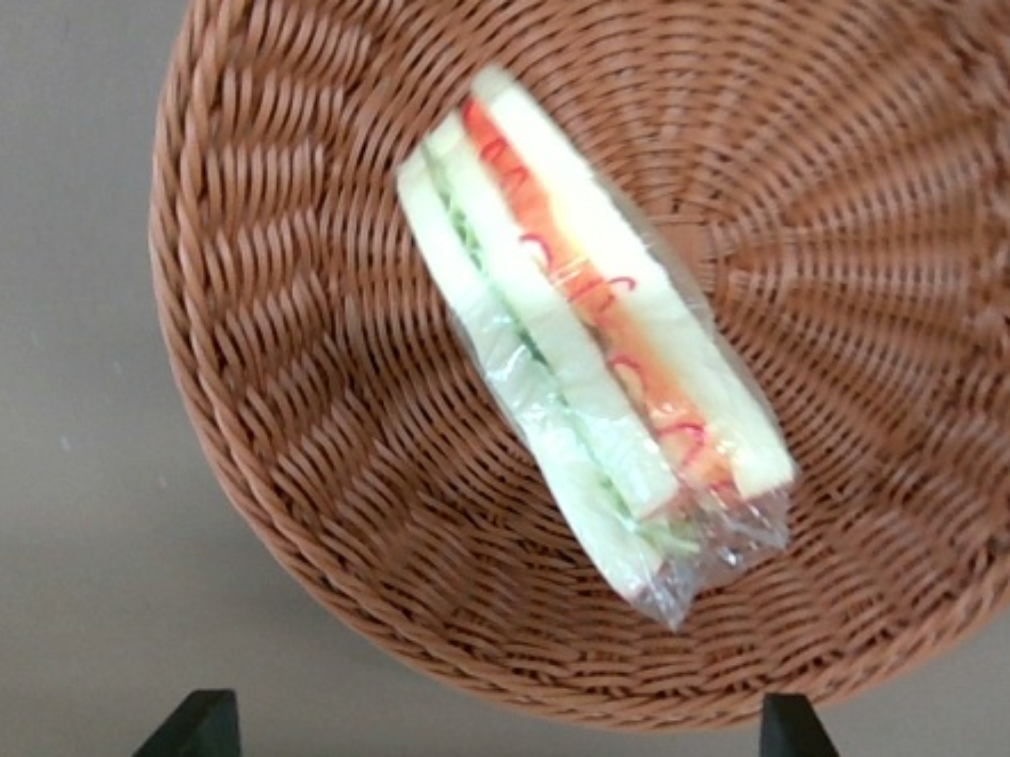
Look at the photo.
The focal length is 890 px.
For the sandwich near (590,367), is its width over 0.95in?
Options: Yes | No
Yes
